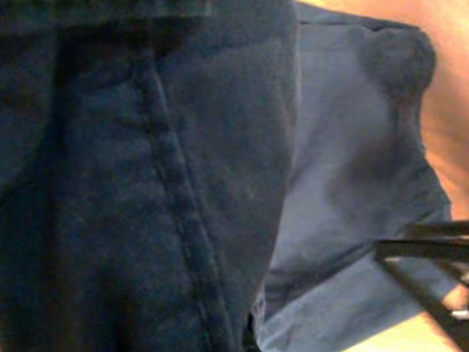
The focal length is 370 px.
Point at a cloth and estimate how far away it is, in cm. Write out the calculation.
Position in the image: (365, 190)
Opposite edges: (341, 350), (386, 20)
Apparent span = sqrt((386 - 341)^2 + (350 - 20)^2) = 333 px
True span: about 28.4 cm
Distance = focal length * true span / apparent span = 370 * 28.4 / 333 = 31.6 cm
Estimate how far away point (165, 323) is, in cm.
7.2
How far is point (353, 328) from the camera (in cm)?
31.5
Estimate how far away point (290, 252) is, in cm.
29.3
